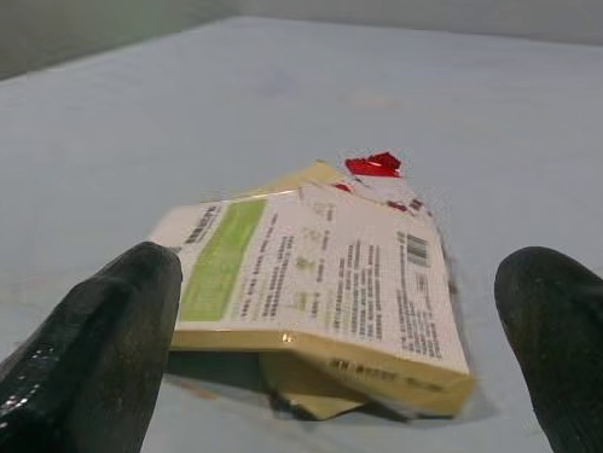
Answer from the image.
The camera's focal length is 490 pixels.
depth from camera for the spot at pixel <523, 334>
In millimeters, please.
92 millimetres

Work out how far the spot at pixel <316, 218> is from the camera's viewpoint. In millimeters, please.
240 millimetres

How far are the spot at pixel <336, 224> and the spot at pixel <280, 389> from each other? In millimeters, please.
89 millimetres

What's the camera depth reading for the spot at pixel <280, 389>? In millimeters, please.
182 millimetres

